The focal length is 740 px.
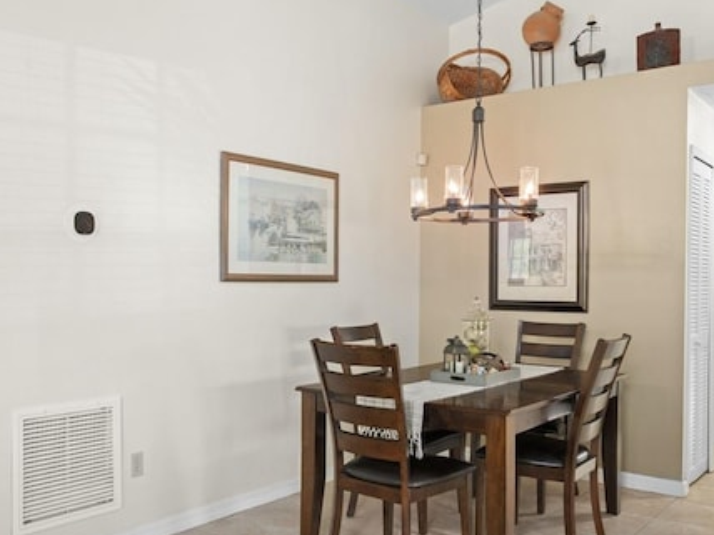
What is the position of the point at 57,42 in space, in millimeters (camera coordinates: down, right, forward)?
(-957, -1274, 3153)

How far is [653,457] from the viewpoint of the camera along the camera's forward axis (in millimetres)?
4398

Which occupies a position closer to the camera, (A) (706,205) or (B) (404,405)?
(B) (404,405)

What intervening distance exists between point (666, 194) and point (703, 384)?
1299 mm

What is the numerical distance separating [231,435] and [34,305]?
1.34 metres

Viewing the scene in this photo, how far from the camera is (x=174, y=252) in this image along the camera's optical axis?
3640 millimetres

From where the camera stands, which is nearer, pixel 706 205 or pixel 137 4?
pixel 137 4

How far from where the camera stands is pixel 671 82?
4.40m

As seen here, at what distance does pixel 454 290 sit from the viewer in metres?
5.24

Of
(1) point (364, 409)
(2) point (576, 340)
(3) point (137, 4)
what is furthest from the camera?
(2) point (576, 340)

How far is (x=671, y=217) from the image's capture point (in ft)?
14.4

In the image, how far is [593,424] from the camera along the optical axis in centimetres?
334

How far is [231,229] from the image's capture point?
3.93m

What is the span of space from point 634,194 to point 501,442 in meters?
2.31

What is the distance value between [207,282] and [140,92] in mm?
989

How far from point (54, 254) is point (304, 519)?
1.62 meters

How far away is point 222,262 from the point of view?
3880mm

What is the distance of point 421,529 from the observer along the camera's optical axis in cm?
358

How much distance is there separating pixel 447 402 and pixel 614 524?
144 centimetres

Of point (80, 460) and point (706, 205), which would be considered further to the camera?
point (706, 205)

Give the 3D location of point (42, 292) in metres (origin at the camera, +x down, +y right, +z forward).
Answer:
(0.11, -1.32, 3.08)

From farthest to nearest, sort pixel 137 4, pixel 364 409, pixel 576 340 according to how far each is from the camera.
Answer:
pixel 576 340 → pixel 137 4 → pixel 364 409

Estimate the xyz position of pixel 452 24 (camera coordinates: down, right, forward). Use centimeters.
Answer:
(-185, 73, 570)
